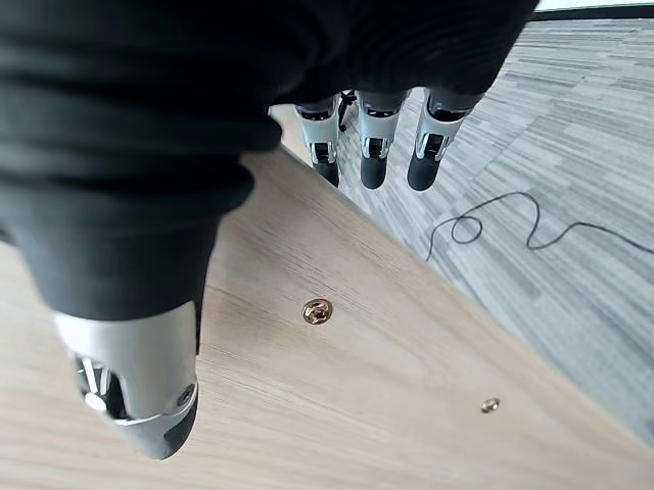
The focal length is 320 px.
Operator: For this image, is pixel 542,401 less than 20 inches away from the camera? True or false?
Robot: true
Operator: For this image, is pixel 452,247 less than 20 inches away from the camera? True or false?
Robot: false
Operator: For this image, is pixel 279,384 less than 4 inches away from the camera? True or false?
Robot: false
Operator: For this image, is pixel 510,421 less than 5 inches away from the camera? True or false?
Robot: false
